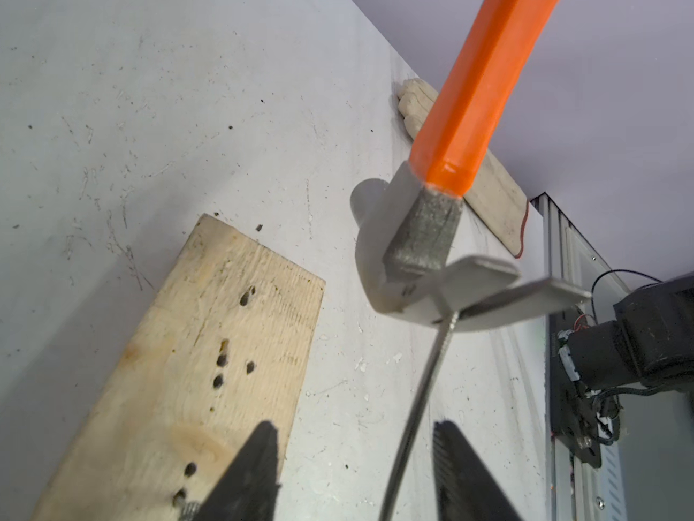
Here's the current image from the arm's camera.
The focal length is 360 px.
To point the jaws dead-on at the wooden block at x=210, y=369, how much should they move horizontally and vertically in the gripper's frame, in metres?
Left: 0.067 m, down: 0.035 m
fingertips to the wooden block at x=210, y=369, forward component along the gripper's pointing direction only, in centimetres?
5.7 cm
